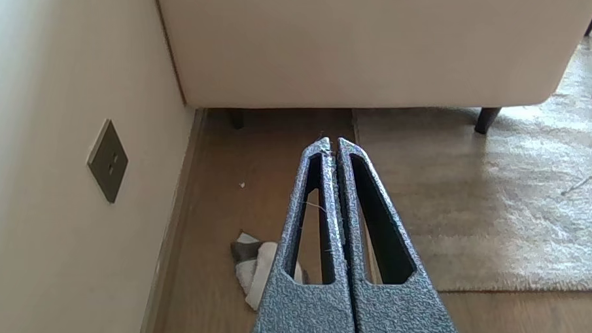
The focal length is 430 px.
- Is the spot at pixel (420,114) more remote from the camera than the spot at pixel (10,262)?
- yes
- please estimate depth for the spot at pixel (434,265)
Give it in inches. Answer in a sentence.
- The estimated depth of the spot at pixel (434,265) from the camera is 33.9 in.
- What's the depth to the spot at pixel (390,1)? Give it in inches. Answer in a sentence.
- From the viewpoint of this photo, the spot at pixel (390,1) is 31.1 in away.
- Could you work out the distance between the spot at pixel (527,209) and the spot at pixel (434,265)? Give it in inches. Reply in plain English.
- Straight-line distance, the spot at pixel (527,209) to the spot at pixel (434,265): 11.0 in.
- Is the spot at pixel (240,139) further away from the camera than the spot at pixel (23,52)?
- yes
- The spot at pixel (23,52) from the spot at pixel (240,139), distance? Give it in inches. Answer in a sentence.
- Measured in 3D, the distance from the spot at pixel (23,52) to the spot at pixel (240,139) is 28.5 in.
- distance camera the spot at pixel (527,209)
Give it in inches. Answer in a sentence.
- The camera is separated from the spot at pixel (527,209) by 37.5 in.
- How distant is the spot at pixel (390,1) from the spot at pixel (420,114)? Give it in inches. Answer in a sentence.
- In the real scene, the spot at pixel (420,114) and the spot at pixel (390,1) are separated by 17.4 in, point to point.
